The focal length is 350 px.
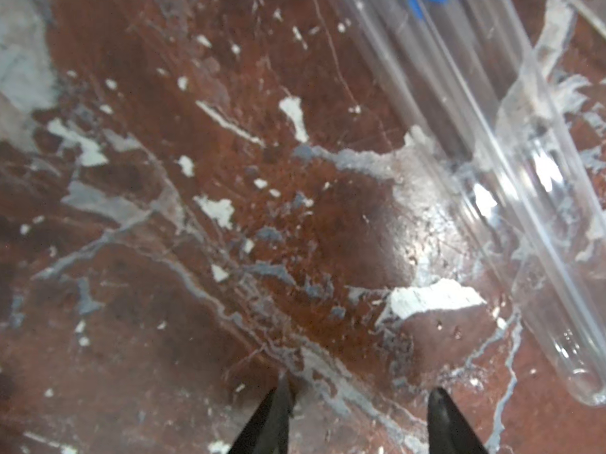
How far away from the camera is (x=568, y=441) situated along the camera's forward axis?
0.107 m

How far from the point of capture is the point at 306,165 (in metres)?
0.085

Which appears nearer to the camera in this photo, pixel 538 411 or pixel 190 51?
pixel 190 51

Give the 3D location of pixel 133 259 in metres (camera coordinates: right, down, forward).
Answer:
(-0.040, 0.007, 0.093)

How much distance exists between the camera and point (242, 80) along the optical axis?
0.262ft

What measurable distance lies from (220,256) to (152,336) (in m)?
0.028

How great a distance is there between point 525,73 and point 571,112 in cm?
1.6

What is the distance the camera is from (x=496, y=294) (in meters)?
0.092

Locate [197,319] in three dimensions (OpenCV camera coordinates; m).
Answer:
(-0.026, 0.022, 0.097)

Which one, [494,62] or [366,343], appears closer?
[494,62]

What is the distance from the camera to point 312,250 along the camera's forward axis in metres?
0.091

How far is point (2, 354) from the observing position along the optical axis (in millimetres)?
101

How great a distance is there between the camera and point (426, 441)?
10.7cm

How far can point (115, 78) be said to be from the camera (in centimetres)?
8.1

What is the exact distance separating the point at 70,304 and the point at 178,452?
0.049 meters

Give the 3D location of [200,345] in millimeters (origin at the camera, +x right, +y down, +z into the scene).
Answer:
(-26, 29, 99)

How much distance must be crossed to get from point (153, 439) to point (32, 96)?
8.7 cm

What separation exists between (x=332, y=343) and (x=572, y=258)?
0.236 ft

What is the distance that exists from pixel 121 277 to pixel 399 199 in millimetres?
71

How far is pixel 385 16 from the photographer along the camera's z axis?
7.4cm

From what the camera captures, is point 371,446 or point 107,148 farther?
point 371,446
